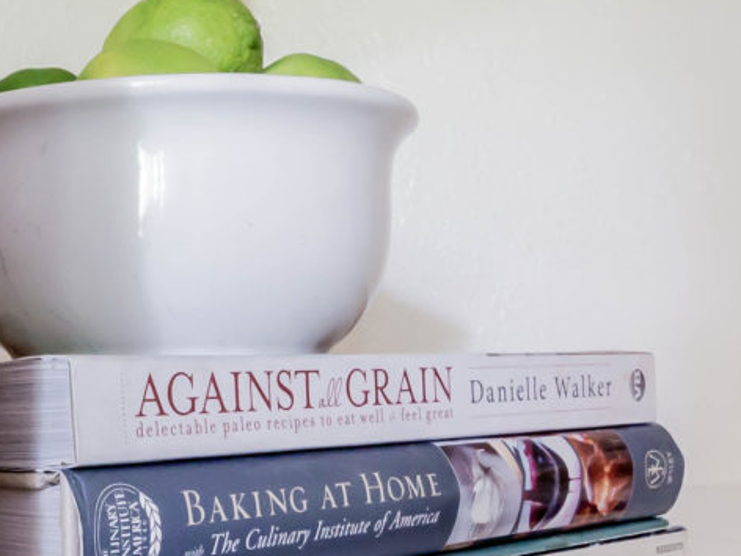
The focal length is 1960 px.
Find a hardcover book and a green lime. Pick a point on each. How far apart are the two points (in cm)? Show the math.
Hardcover book: pixel (275, 515), depth ≈ 68.8 cm
Green lime: pixel (195, 25), depth ≈ 75.8 cm
Offset in the image plane ≈ 18.7 cm
Depth offset = 75.8 - 68.8 = 7.0 cm
Total distance = sqrt(offset in the image plane^2 + depth offset^2) = sqrt(18.7^2 + 7.0^2) = 20.0 cm
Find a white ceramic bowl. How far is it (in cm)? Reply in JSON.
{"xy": [171, 209], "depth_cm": 72.4}
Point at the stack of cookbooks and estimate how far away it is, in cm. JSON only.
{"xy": [270, 500], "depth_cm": 68.7}
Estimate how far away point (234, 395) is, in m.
0.69
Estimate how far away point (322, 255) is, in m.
0.75
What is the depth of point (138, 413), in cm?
65.9
